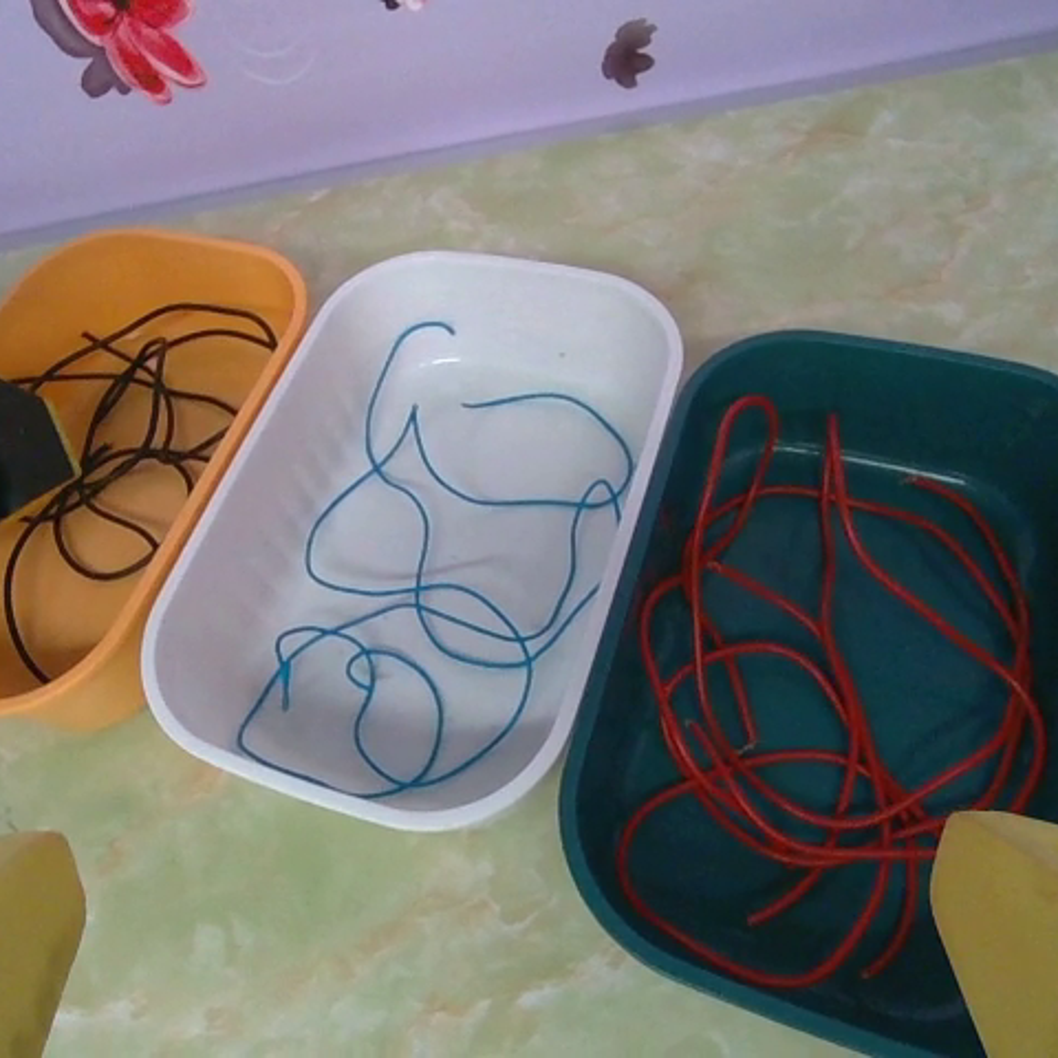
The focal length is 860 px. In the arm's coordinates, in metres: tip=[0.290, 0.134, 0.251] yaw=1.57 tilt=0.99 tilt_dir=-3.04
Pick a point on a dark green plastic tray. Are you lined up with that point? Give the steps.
Dark green plastic tray: pixel (1043, 457)
Where the gripper would land if lowered straight down: (615, 993)
Offset right in the image ≈ 0.184 m
Offset up in the image ≈ 0.177 m
Image right, in the arm's axes = (cos(yaw), sin(yaw)) = (cos(1.57), sin(1.57)) = (0.001, 1.000)
Image up, in the arm's axes = (-sin(yaw), cos(yaw)) = (-1.000, 0.001)
Move = offset right × image right + offset up × image up = 0.184 × (0.001, 1.000) + 0.177 × (-1.000, 0.001) = (-0.177, 0.184) m
Goal = tip + move = (0.290, 0.134) + (-0.177, 0.184) = (0.113, 0.318) m
Length of the move = √((-0.177)² + 0.184²) = 0.255 m
Lined up (within 0.02 m)? 0.255 ≥ 0.02, so no
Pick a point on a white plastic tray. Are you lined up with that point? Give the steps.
White plastic tray: pixel (538, 329)
Where the gripper would land if lowered straight down: (615, 993)
Offset right in the image ≈ -0.010 m
Offset up in the image ≈ 0.278 m
Image right, in the arm's axes = (cos(yaw), sin(yaw)) = (cos(1.57), sin(1.57)) = (0.001, 1.000)
Image up, in the arm's axes = (-sin(yaw), cos(yaw)) = (-1.000, 0.001)
Move = offset right × image right + offset up × image up = -0.010 × (0.001, 1.000) + 0.278 × (-1.000, 0.001) = (-0.278, -0.010) m
Goal = tip + move = (0.290, 0.134) + (-0.278, -0.010) = (0.012, 0.124) m
Length of the move = √((-0.278)² + (-0.010)²) = 0.278 m
Lined up (within 0.02 m)? 0.278 ≥ 0.02, so no
